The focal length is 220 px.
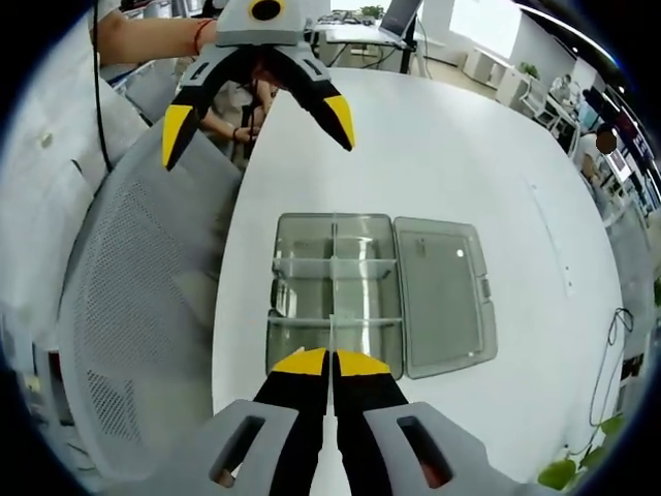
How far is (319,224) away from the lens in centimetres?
22.9

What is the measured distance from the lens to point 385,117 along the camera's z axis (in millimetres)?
375

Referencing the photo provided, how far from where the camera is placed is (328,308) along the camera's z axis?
22.3 centimetres

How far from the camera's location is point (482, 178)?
1.022ft

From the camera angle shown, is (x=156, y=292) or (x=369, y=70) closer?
(x=156, y=292)

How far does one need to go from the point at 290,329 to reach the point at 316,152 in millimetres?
264

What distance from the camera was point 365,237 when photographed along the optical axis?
0.244 m

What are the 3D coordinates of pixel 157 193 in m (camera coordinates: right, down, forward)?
(-0.203, -0.069, 0.189)

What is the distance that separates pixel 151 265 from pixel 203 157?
157 mm

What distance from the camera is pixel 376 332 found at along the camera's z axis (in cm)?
21.2

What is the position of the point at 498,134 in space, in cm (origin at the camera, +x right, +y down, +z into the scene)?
(44.6, -31.5, 39.1)

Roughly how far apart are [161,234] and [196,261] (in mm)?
59

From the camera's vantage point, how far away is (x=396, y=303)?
19.5 centimetres

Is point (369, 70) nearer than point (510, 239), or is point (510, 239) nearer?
point (510, 239)

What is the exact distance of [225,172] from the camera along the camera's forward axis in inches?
11.02

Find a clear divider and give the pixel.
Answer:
(337, 326)

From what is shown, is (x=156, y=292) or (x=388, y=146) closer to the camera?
(x=156, y=292)

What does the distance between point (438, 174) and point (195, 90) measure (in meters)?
0.341
